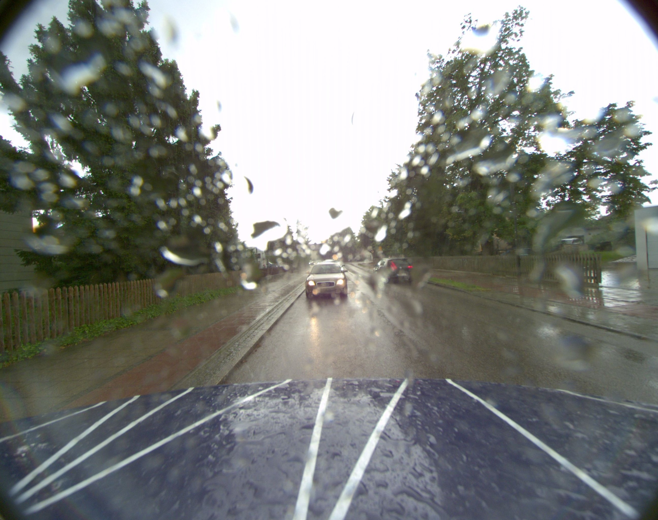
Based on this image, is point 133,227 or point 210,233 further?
point 210,233

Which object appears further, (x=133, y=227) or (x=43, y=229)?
(x=43, y=229)

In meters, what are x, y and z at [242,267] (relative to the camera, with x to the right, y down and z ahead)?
(-4.99, 0.31, 13.15)

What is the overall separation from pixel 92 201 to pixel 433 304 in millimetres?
11470

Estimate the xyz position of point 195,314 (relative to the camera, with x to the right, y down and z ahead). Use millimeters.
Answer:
(-4330, 1647, 7400)

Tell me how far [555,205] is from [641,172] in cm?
429

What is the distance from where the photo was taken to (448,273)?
53.8 ft

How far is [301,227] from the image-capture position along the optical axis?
5061cm

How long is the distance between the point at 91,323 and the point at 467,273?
16706mm

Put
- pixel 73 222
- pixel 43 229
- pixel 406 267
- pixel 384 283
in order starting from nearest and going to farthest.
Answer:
pixel 73 222
pixel 43 229
pixel 406 267
pixel 384 283

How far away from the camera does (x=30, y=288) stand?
25.7 feet

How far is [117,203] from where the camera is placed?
578cm

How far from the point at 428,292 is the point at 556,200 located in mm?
13395

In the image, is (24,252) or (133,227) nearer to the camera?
(133,227)

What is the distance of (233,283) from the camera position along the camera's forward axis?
11911mm

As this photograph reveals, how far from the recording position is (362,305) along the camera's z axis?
8.09 meters

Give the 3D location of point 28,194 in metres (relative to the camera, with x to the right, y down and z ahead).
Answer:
(-7.41, -1.68, 5.67)

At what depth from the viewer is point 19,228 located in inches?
301

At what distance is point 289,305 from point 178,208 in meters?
5.01

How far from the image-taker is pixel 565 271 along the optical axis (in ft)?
28.1

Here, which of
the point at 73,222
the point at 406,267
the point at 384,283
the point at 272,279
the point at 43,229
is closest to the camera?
the point at 73,222

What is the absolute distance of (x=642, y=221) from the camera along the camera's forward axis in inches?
382

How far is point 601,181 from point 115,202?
22985mm
